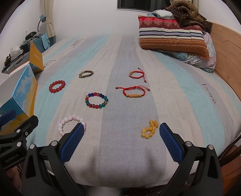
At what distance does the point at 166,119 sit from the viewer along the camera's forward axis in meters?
0.23

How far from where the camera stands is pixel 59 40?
3.187 ft

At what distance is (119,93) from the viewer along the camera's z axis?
28.7cm

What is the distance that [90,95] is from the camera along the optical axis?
0.27 meters

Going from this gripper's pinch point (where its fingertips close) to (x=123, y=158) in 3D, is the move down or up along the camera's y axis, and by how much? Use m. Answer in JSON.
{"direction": "down", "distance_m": 0.084}

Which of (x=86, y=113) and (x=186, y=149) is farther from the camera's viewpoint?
(x=86, y=113)

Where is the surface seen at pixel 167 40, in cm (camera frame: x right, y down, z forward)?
(36.8, -48.3, 59.7)

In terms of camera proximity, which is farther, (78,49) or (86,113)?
(78,49)

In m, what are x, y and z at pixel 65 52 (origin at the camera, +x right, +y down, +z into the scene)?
(-0.537, -0.431, 0.670)

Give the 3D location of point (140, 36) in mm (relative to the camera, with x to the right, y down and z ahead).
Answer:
(161, -571, 712)

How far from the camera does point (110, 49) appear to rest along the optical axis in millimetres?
674

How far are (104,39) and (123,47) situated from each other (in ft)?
1.14

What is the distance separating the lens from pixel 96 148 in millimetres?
168

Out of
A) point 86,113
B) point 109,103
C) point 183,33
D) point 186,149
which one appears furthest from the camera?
point 183,33

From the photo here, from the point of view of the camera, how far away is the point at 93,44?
2.604 feet

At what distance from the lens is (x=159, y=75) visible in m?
0.39

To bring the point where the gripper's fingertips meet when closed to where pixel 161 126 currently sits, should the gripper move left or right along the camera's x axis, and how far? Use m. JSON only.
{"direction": "right", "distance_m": 0.047}

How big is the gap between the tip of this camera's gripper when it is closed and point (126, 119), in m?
0.10

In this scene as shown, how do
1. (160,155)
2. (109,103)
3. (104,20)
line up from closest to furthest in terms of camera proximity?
(160,155)
(109,103)
(104,20)

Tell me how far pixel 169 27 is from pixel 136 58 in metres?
0.51

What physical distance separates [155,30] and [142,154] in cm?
88.8

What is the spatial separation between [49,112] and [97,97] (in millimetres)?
165

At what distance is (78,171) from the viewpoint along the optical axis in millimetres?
126

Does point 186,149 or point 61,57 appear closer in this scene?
point 186,149

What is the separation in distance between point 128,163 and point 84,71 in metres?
0.37

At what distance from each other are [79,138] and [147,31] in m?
0.90

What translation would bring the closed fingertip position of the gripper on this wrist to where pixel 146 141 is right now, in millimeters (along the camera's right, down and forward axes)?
(51, 60, 58)
